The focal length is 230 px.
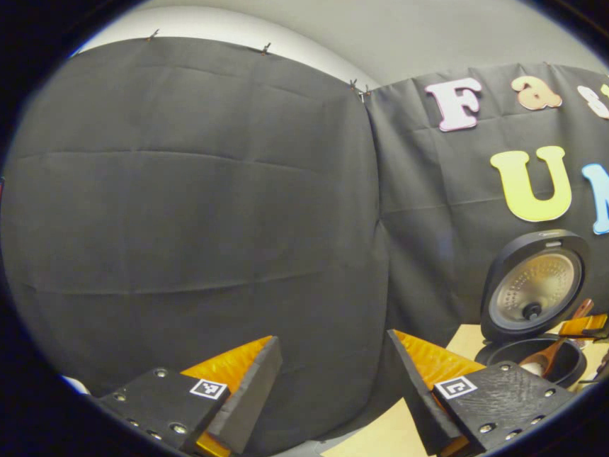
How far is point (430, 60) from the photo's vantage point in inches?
66.94

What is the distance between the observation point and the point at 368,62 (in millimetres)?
2096

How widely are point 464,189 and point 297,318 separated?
0.85m

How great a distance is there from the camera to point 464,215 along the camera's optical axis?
73.5 cm

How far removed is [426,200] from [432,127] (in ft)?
1.38

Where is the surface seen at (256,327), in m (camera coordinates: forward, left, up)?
(0.608, 0.151, -0.335)

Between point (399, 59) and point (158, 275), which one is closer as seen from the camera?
point (158, 275)

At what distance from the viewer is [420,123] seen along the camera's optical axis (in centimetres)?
88.9

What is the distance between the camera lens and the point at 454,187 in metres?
0.77

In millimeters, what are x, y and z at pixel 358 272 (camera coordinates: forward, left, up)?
(884, -217, -205)

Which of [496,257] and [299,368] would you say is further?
[299,368]

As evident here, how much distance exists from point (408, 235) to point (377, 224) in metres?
0.16

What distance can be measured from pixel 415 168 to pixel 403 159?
0.278 ft

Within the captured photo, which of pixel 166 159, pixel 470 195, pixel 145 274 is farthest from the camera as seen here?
pixel 470 195

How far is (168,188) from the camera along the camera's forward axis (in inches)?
20.67

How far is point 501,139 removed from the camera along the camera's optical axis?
23.70 inches

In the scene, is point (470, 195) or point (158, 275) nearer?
point (158, 275)

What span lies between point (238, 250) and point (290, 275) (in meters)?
0.19

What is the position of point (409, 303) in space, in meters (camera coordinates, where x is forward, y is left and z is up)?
(0.881, -0.460, -0.390)

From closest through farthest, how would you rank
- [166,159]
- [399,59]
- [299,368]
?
[166,159]
[299,368]
[399,59]

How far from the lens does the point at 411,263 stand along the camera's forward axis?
89.0 cm

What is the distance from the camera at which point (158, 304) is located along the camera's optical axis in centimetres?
46.8

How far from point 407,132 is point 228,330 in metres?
1.20
